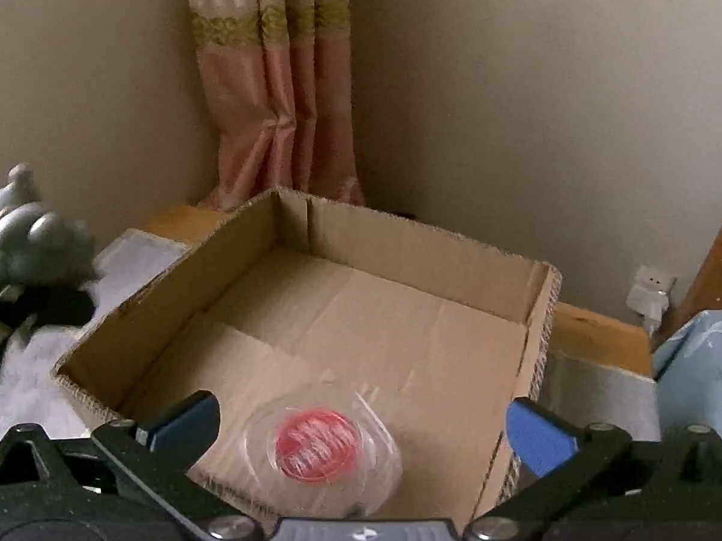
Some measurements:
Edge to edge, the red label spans 4.4 cm.
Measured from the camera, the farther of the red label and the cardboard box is the cardboard box.
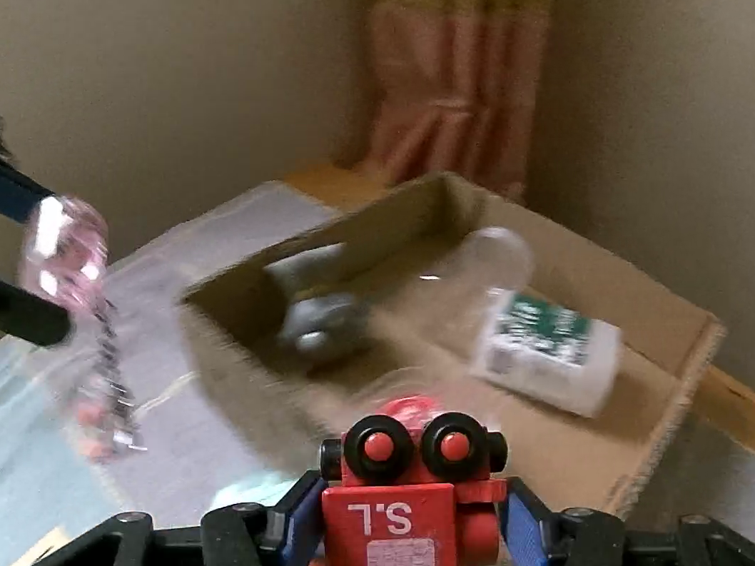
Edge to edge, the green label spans 5.7 cm.
